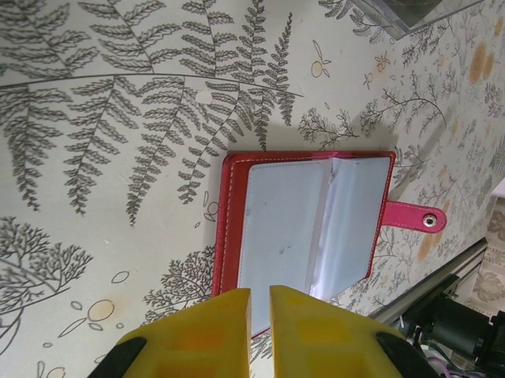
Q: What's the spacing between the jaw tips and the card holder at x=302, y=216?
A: 3.1 inches
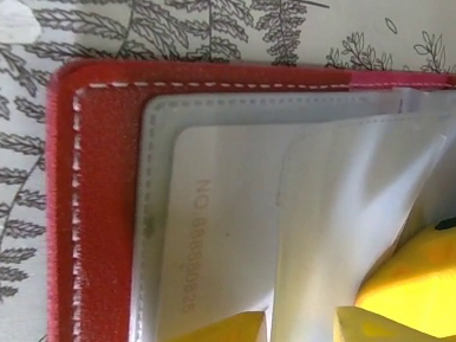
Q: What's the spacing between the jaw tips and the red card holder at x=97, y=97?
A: 2.3 inches
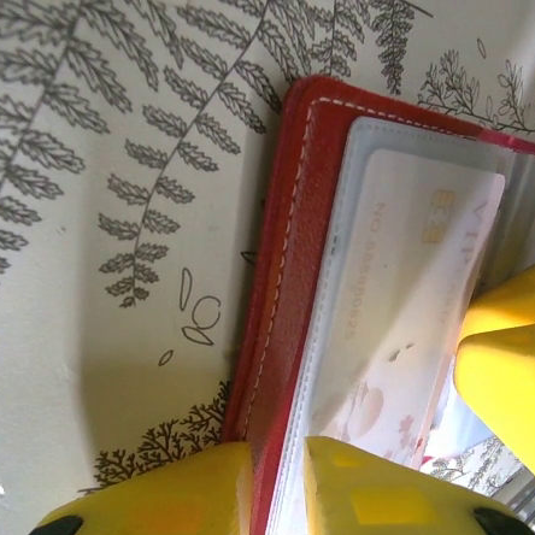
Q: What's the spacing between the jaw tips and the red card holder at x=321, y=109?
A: 2.6 inches
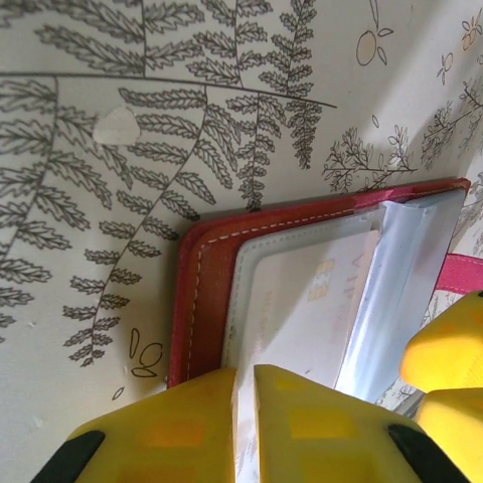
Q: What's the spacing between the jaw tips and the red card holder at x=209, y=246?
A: 1.5 inches
